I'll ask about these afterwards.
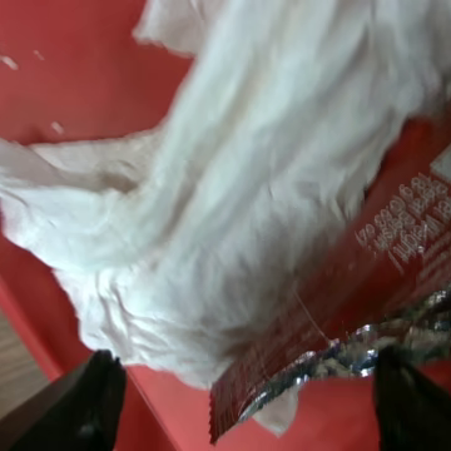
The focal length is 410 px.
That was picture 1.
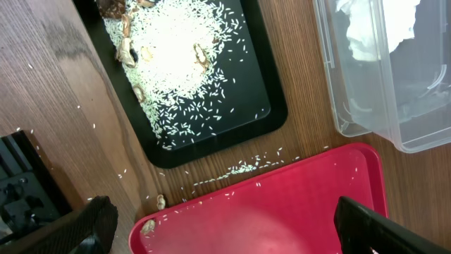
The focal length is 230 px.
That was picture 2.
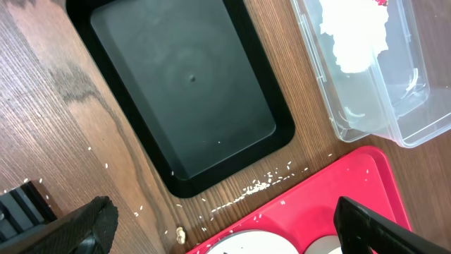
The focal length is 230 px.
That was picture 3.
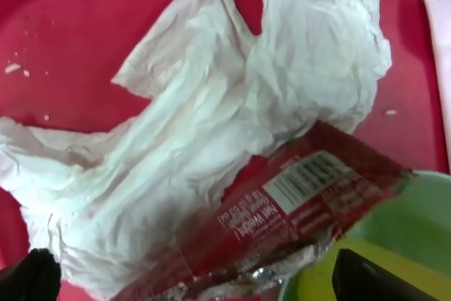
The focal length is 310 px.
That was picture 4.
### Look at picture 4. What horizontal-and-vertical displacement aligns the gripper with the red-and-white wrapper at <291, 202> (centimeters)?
4 cm to the right and 1 cm up

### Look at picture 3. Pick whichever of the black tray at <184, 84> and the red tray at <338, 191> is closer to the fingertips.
the black tray

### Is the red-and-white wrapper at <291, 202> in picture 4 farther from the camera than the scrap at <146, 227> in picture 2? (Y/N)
N

